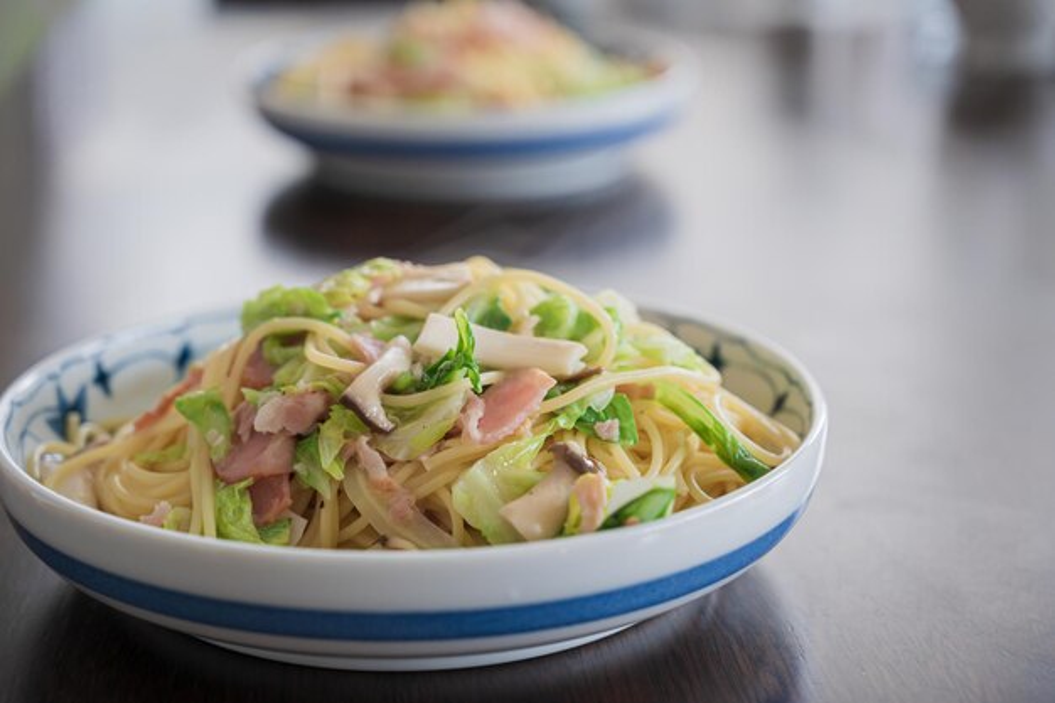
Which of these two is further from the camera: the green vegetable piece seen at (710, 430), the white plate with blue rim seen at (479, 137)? the white plate with blue rim
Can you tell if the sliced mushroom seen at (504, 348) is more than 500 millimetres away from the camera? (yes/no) yes
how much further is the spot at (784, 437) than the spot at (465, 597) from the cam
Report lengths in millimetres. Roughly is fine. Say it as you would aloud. one hundred thirty-two millimetres
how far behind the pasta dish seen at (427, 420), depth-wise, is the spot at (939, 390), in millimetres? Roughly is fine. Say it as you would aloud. two hundred five millimetres
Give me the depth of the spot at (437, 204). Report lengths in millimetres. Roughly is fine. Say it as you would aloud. one thousand one hundred eighty-nine millimetres
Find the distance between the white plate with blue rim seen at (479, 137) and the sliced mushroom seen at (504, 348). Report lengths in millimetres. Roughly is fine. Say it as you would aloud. four hundred seventy-five millimetres
